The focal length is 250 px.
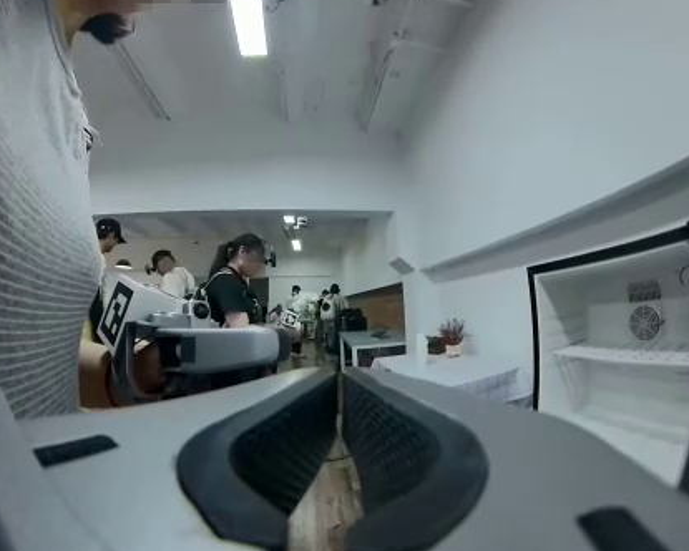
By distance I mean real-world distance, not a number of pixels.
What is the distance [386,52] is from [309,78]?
2.560ft

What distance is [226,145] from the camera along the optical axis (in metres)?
2.27

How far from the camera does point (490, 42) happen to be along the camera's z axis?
3.313 feet

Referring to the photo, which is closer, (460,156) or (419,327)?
(460,156)

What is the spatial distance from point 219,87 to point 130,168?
52.73 inches

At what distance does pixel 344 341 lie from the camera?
313.9 centimetres

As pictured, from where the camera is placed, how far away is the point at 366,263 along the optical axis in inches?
162.44

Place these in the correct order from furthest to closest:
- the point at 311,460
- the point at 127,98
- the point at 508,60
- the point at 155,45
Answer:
the point at 127,98 > the point at 155,45 > the point at 508,60 > the point at 311,460

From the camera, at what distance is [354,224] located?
14.748 ft

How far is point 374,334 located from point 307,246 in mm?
2414

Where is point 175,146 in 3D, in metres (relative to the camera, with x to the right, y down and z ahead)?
(-1.831, -1.352, 2.175)

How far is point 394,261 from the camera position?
8.366 ft

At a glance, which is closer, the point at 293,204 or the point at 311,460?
the point at 311,460

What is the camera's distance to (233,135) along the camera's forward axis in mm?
2284

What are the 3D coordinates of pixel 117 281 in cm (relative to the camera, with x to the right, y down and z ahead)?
(-21.9, 1.1, 19.3)

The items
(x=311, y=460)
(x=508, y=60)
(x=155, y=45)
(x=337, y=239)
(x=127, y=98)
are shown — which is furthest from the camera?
(x=337, y=239)

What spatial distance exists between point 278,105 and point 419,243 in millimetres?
2089

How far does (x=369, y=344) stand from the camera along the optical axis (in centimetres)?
278.5

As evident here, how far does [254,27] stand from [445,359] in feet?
8.26

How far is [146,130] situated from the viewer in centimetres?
211.6

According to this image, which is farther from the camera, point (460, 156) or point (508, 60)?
point (460, 156)

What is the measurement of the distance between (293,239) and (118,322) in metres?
4.81

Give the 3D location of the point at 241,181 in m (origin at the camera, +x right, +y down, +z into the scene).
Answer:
(-1.028, -0.923, 2.280)
